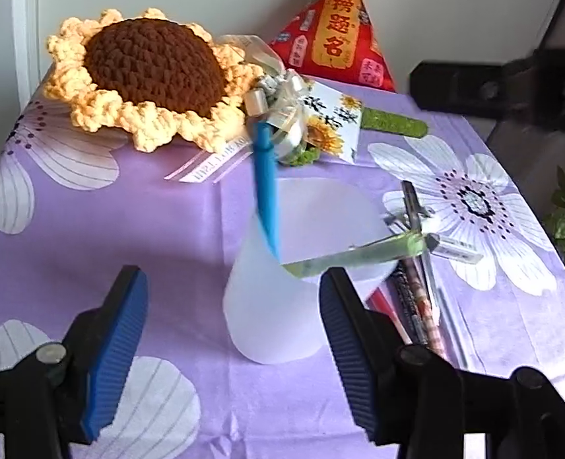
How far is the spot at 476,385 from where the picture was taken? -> Roughly 0.078 m from the viewpoint.
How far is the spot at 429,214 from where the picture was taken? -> Roughly 0.358 m from the viewpoint.
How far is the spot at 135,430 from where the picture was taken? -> Roughly 0.189 m from the viewpoint.
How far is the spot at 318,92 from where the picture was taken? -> Roughly 0.417 m from the viewpoint.
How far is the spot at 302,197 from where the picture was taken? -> Roughly 0.216 m from the viewpoint.
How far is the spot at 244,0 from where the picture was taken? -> Roughly 0.592 m from the viewpoint.
